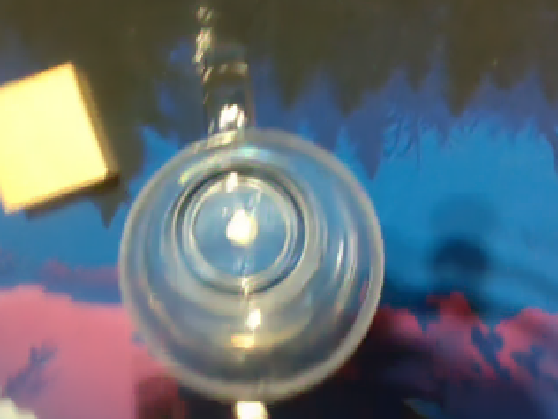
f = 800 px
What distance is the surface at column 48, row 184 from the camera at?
34.8 centimeters
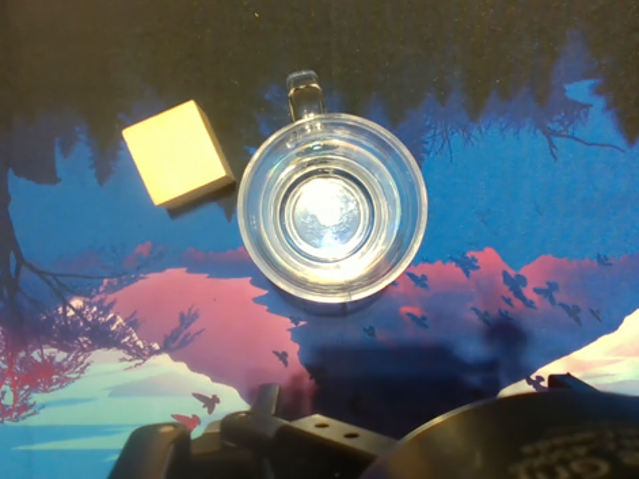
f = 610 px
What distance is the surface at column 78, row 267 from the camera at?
42.2 centimeters
